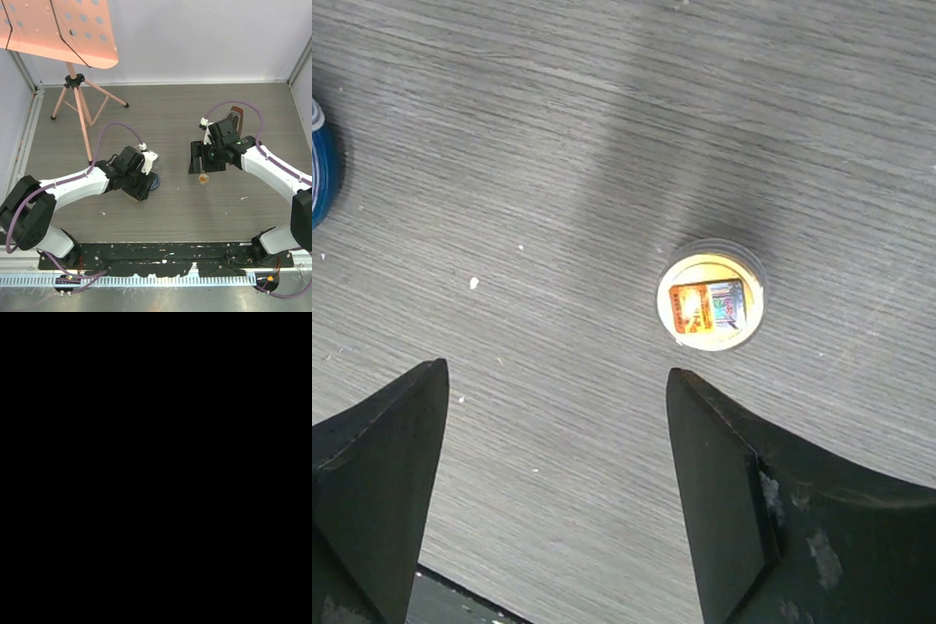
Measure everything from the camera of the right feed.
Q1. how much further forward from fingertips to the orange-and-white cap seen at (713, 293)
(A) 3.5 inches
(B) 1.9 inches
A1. B

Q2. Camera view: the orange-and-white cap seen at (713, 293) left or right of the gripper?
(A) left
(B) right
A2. B

